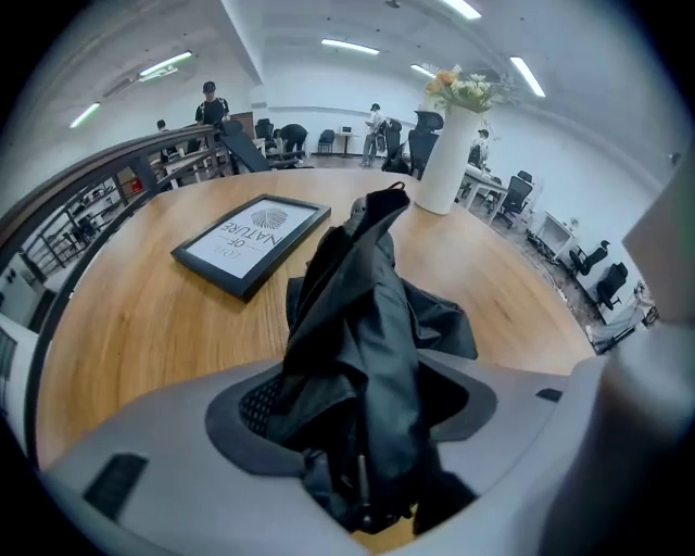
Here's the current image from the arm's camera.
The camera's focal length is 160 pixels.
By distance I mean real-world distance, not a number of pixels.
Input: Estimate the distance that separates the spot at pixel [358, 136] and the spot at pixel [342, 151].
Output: Approx. 695 millimeters.
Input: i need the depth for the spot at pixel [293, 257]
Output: Approx. 200 millimeters.
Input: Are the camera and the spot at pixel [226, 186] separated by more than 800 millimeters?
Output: No.
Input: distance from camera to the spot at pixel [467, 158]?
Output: Approx. 271 millimeters.
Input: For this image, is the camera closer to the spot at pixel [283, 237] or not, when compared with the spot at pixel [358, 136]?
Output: Yes.
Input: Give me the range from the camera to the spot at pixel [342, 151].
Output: Approx. 4457 millimeters.
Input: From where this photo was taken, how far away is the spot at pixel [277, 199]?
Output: Approx. 292 millimeters.
